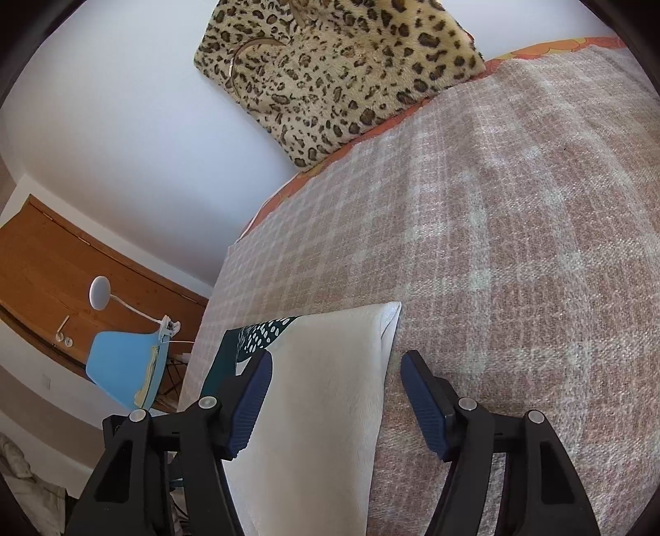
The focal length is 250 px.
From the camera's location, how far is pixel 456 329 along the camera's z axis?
10.6cm

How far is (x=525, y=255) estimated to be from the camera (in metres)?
0.091

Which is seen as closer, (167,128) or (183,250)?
(167,128)

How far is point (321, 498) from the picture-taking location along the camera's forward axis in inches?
4.22

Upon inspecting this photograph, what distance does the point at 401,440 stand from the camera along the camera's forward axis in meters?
0.098

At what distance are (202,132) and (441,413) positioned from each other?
692 millimetres

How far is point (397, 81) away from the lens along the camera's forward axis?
0.747 feet

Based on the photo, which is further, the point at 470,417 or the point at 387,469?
the point at 387,469

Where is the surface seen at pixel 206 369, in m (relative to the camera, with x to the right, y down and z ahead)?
(-0.215, 0.143, 0.380)

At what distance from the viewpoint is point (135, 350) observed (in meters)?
0.911

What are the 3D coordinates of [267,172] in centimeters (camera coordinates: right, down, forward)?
(-16.5, -29.0, 59.1)

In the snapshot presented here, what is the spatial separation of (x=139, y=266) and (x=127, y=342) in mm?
720

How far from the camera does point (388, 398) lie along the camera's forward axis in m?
0.115

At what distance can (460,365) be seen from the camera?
97 millimetres

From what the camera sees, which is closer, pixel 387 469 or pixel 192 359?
pixel 387 469

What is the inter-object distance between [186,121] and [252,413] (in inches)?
26.47

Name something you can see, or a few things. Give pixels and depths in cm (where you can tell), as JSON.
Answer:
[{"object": "white lamp", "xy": [101, 293]}, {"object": "blue chair", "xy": [124, 371], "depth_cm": 82.5}]

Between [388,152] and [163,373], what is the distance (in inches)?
36.50
